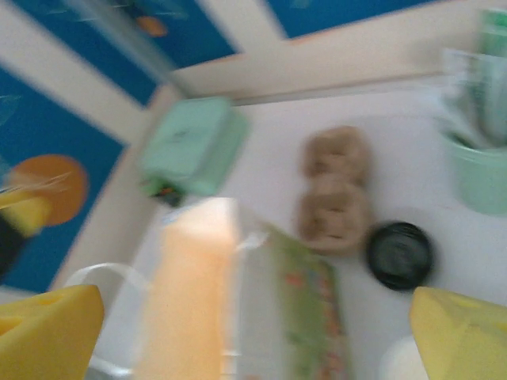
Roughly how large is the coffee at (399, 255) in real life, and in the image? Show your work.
True span ≈ 9.0 cm
Edges: (399, 222), (399, 290)
Span in the image = 290 - 222 = 68 px
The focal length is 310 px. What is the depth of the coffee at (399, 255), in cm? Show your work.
Distance from the camera = focal length · true span / span in the image = 310 · 9.0 / 68 = 41.0 cm
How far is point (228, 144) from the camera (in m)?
0.73
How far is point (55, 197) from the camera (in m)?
0.70
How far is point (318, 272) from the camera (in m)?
0.42
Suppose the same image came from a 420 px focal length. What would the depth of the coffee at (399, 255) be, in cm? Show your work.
Distance from the camera = focal length · true span / span in the image = 420 · 9.0 / 68 = 55.6 cm
